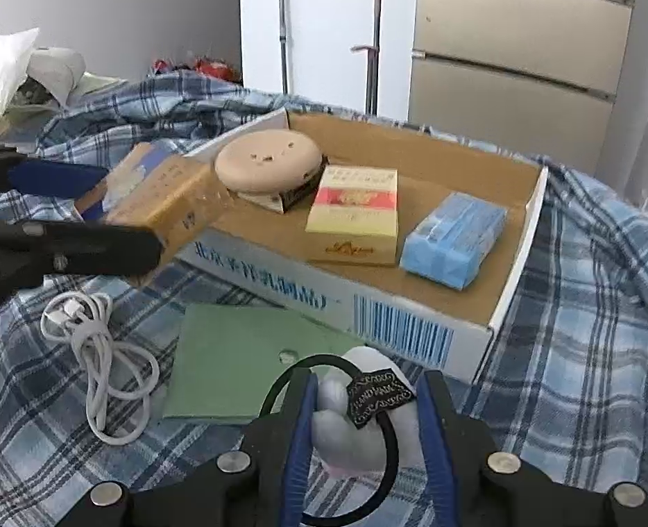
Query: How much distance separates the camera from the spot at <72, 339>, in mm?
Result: 194 mm
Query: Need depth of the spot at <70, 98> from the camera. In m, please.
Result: 0.466 m
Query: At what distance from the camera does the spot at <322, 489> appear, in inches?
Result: 6.1 in
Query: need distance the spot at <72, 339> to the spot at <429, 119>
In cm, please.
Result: 106.5 cm
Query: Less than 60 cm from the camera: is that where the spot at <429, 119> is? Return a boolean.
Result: False
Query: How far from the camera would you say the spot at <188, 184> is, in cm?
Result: 15.4 cm
